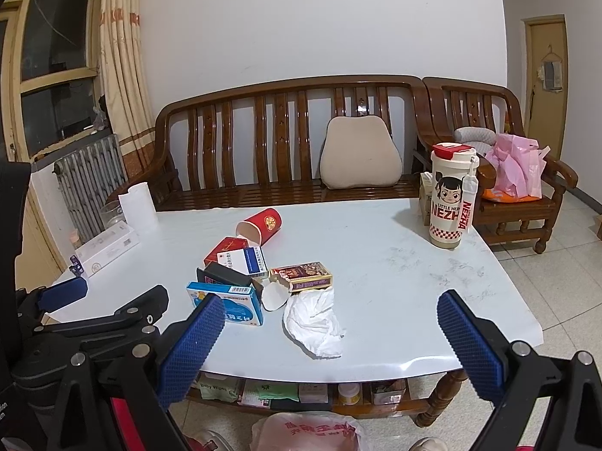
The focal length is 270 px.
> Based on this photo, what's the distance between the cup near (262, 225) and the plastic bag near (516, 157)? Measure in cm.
I'd say 116.0 centimeters.
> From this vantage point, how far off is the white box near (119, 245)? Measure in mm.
Roughly 511 millimeters.
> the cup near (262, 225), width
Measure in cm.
About 5.8 centimeters, judging by the image.
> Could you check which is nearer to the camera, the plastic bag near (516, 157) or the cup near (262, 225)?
The cup, by the look of it.
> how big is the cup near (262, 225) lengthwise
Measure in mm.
I'd say 90 millimeters.
